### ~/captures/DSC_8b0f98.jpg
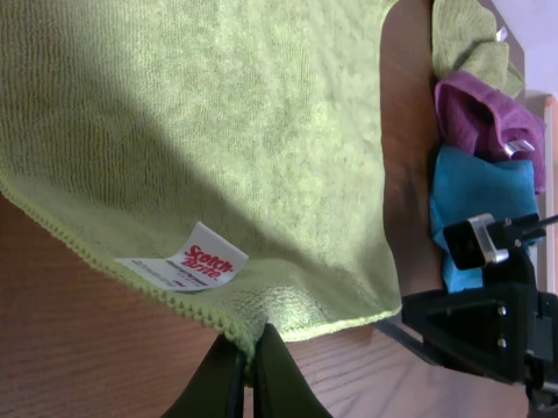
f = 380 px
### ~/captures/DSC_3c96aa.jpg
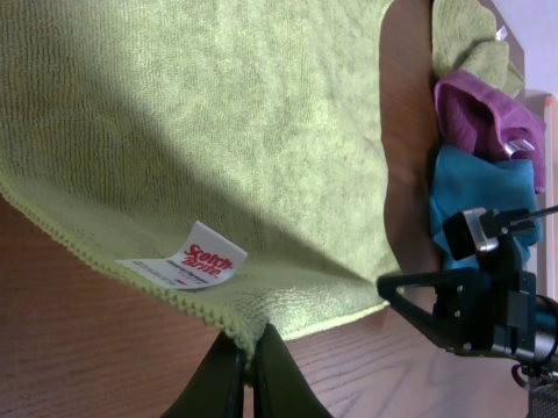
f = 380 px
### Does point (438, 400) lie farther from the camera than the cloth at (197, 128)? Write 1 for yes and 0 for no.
1

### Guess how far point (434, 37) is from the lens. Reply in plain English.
Looks like 46.1 centimetres.

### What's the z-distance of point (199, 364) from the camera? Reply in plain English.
20.0 centimetres or so.

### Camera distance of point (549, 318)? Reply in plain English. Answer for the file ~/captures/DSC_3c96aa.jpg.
It's 31.1 centimetres away.

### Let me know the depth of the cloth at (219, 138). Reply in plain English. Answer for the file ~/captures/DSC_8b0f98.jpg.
20.6 centimetres.

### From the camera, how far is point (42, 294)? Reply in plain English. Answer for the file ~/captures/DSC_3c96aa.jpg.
Its depth is about 14.2 centimetres.

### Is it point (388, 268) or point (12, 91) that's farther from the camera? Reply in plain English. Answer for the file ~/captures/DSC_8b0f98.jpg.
It's point (388, 268).

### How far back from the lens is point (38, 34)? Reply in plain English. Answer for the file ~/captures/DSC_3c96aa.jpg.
Approximately 13.9 centimetres.

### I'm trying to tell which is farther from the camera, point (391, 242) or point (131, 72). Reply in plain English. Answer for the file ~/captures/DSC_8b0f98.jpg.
My answer is point (391, 242).

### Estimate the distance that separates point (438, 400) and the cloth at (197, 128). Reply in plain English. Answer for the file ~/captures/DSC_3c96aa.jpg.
They're about 45.6 centimetres apart.

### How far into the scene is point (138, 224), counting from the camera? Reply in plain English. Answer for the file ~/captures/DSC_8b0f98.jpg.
16.6 centimetres, roughly.

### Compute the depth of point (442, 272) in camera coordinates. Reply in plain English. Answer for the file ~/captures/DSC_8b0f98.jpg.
Around 47.8 centimetres.

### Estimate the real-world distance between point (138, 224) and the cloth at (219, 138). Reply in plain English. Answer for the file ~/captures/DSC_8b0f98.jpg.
They're about 6.8 centimetres apart.

